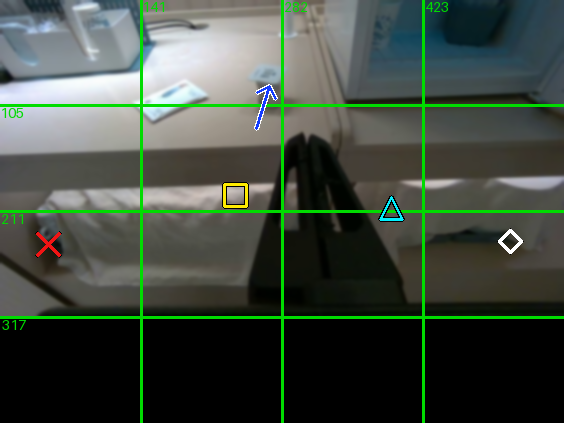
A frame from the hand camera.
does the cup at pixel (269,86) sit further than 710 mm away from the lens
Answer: no
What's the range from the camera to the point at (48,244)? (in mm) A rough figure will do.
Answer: 859 mm
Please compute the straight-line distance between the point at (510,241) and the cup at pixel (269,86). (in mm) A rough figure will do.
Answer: 885 mm
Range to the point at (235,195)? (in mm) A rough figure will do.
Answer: 778 mm
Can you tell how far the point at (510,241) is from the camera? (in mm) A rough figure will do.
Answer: 867 mm
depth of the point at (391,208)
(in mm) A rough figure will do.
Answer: 777 mm
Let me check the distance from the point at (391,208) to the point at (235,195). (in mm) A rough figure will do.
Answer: 423 mm
